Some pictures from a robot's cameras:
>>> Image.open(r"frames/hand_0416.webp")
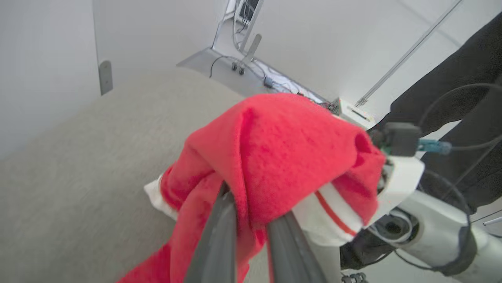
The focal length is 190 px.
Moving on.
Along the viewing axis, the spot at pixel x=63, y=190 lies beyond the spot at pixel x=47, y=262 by 2.0 inches.
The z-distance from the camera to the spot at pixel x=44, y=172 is 9.0 inches.
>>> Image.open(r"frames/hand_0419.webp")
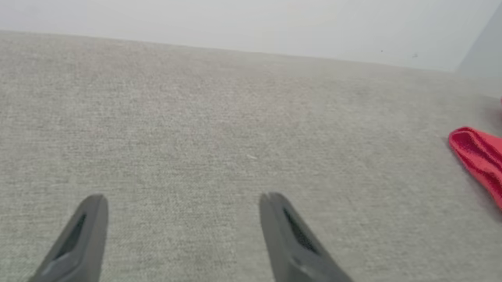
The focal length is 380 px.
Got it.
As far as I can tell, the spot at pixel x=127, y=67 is 10.1 inches from the camera.
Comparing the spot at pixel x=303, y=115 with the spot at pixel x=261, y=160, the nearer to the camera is the spot at pixel x=261, y=160.
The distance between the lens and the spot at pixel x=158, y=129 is 8.2 inches.
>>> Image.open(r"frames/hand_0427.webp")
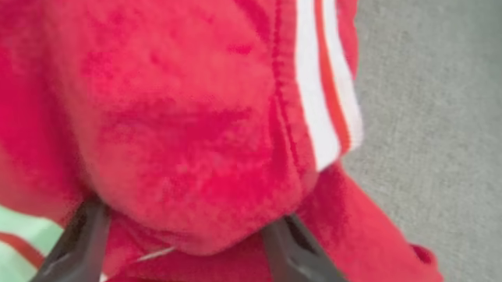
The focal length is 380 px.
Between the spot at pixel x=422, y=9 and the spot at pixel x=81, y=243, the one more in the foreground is the spot at pixel x=81, y=243.
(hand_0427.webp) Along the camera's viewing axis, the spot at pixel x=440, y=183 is 9.1 inches out.
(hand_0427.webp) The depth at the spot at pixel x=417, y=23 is 10.0 inches.
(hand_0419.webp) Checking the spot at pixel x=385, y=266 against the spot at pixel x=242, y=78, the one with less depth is the spot at pixel x=385, y=266.
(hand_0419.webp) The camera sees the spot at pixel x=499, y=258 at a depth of 7.9 inches.
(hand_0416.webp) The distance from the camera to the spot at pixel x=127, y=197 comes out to 9.8 inches.
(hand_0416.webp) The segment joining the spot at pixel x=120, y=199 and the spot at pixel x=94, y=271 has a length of 3.2 inches.
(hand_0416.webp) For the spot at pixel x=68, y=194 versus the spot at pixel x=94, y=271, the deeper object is the spot at pixel x=68, y=194.
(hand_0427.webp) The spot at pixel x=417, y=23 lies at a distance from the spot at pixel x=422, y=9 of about 0.4 inches.
